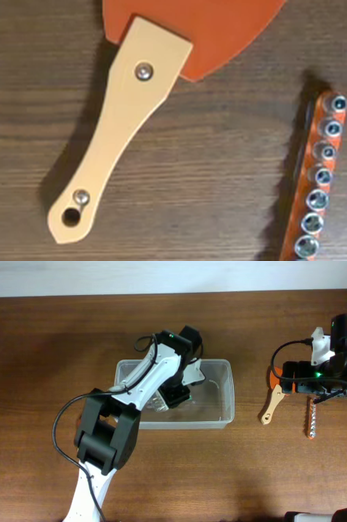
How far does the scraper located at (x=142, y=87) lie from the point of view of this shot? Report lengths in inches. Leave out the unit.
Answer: 10.8
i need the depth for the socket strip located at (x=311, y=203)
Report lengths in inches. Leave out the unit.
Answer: 11.2
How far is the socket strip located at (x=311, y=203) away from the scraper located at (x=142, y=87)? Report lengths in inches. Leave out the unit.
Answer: 4.3
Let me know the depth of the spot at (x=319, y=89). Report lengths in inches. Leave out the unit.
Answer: 11.7
